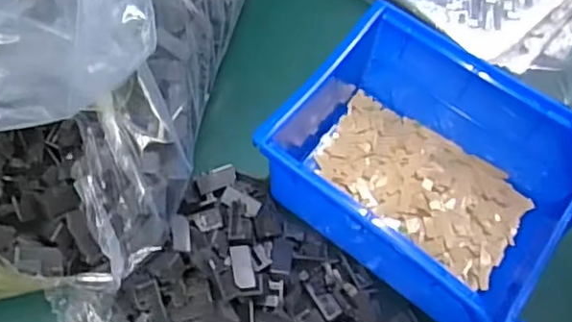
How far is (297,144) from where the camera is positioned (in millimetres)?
336

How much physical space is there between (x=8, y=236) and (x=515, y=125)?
0.24 metres

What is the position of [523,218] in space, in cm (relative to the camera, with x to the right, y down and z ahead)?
(12.4, 2.8, 32.9)

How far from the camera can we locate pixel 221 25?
327 mm

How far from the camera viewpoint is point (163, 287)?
288 millimetres

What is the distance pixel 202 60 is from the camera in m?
0.30

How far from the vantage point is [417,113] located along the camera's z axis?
34.9 cm

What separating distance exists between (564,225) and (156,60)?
0.21 metres

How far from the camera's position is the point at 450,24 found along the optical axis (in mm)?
372

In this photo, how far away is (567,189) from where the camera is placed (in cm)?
31.1

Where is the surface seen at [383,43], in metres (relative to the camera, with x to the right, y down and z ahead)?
(0.052, -0.064, 0.318)

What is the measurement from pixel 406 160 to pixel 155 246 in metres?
0.14

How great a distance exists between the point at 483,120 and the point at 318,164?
0.295 feet

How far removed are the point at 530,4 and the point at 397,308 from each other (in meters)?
0.21

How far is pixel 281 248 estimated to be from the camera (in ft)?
1.00

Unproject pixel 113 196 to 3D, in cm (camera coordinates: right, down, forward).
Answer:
(-7.8, 1.5, 27.2)

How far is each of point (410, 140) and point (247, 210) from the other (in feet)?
0.33

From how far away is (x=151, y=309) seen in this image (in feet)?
0.95
